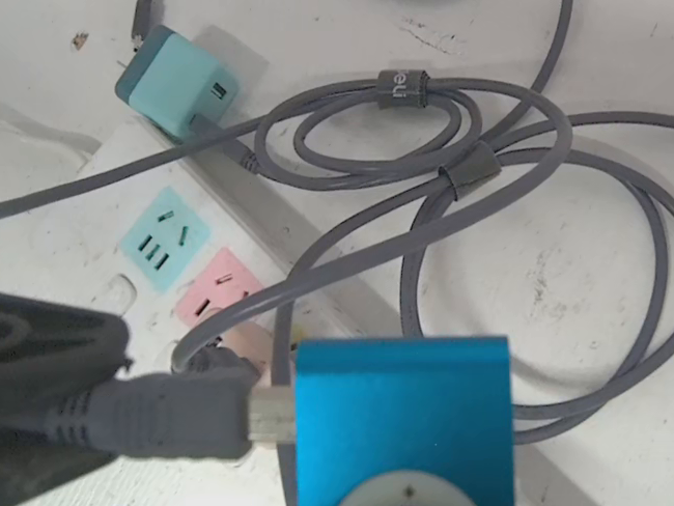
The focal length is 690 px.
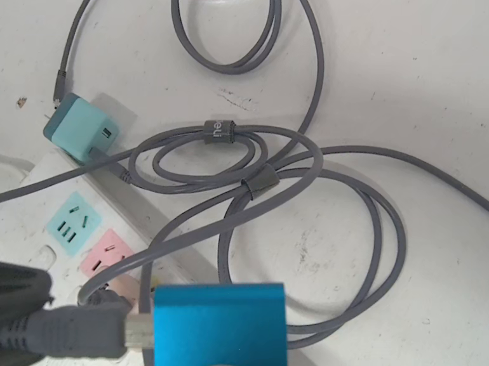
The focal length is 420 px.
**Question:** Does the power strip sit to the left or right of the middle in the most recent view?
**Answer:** left

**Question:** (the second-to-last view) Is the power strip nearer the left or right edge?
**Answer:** left

